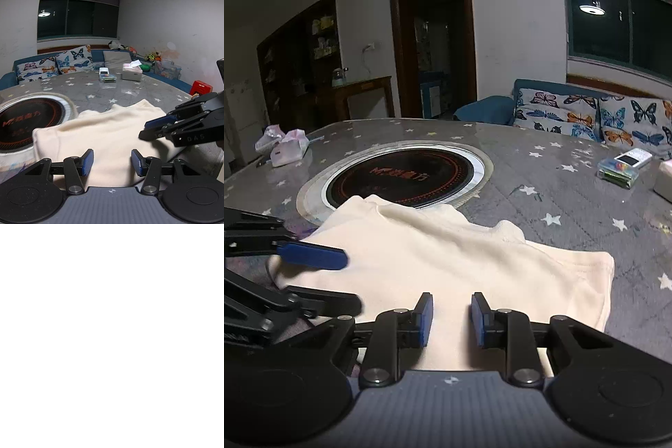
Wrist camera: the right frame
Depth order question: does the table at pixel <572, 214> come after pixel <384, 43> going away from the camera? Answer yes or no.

No.

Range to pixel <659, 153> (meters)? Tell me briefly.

Approximately 1.34 metres.

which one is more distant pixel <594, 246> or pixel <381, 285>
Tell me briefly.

That's pixel <594, 246>.

